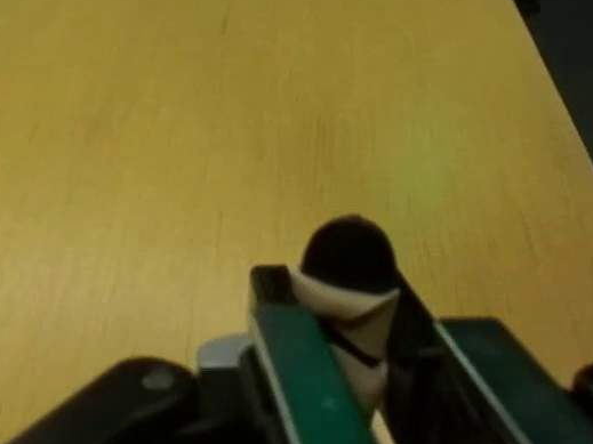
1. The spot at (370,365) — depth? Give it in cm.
14.8
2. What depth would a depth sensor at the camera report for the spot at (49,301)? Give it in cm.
34.4
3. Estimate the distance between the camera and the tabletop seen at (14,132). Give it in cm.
43.0
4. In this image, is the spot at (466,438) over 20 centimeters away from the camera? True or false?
false
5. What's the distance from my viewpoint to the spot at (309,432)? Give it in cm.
10.1
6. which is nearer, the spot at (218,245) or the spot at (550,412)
spot at (550,412)
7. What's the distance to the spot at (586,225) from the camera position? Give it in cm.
42.9
